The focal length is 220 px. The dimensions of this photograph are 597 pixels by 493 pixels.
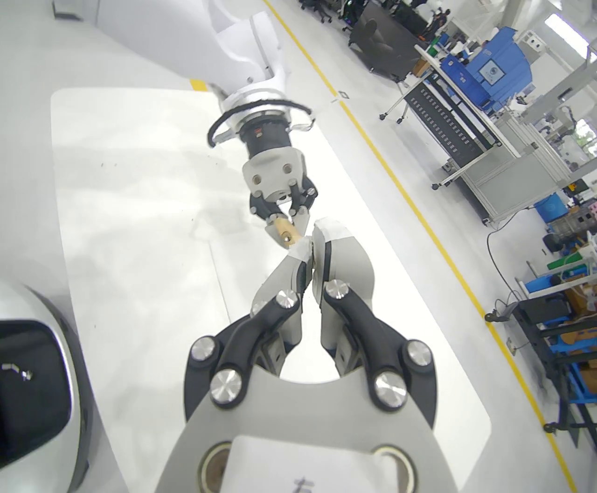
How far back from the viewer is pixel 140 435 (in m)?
0.228

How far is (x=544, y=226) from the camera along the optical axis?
4.257 metres

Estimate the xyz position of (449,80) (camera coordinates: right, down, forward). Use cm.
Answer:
(144.7, -150.5, 209.2)

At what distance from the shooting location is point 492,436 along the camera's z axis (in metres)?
1.226

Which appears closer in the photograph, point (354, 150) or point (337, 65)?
point (354, 150)

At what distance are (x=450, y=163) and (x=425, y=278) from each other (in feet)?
6.981

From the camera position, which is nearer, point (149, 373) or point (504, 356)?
point (149, 373)

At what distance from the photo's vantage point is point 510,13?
4079 millimetres

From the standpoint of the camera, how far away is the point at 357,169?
1983 mm

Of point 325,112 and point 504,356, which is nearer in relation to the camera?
point 504,356

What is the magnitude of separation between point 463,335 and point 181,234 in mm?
1964

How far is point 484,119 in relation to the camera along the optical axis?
2096 mm

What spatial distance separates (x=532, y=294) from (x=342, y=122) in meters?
2.795

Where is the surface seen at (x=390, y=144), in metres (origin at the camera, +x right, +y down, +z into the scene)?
(1.038, -1.044, 2.583)

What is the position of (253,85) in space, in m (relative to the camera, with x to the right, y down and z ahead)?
(-0.057, -0.169, 0.249)

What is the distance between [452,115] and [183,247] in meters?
2.937

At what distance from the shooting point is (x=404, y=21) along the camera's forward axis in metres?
3.301

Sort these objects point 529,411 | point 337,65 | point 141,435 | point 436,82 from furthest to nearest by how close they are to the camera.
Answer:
point 337,65 → point 436,82 → point 529,411 → point 141,435

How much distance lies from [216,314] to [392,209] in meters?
1.866

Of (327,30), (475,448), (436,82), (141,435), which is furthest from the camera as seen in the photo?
(327,30)

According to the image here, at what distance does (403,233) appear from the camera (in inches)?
71.80

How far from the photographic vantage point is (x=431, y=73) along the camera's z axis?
2373 mm

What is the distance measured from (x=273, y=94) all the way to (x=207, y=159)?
247mm
